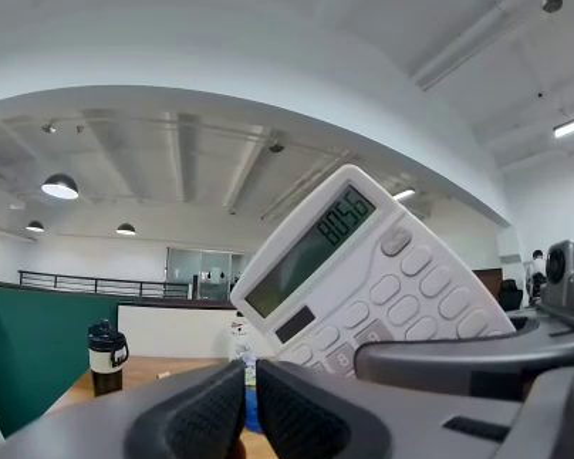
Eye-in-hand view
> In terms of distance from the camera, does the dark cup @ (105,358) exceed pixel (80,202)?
No.
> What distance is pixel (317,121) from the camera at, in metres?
About 1.358 m.
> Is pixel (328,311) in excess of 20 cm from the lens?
No.
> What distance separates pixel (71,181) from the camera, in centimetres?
About 190.8 cm.
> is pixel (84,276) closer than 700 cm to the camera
Yes.
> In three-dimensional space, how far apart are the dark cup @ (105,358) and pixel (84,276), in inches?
About 245.4 in.
